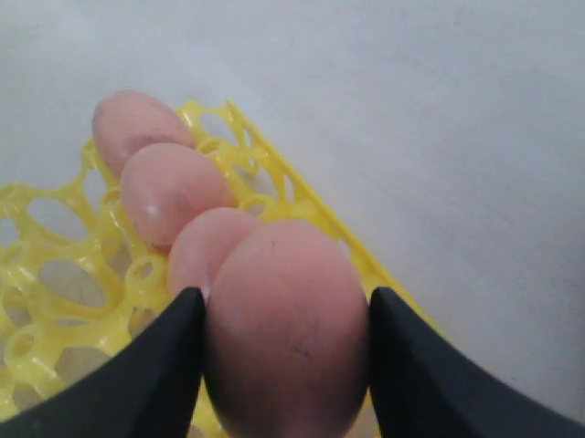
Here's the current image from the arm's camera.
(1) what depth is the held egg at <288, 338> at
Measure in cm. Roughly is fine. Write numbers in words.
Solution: Nine centimetres
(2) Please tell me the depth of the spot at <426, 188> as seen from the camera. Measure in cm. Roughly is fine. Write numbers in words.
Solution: Twenty-three centimetres
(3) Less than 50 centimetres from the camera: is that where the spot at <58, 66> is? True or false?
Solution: True
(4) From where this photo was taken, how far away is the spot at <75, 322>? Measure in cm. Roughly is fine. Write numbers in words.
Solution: Nineteen centimetres
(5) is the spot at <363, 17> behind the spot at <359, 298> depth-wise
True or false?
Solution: True
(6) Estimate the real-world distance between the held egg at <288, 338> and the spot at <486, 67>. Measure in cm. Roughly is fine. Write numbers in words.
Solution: Twenty-five centimetres
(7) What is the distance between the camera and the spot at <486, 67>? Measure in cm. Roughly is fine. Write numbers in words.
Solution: Twenty-eight centimetres
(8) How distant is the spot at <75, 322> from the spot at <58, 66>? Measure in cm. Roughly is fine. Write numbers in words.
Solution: Thirty-two centimetres
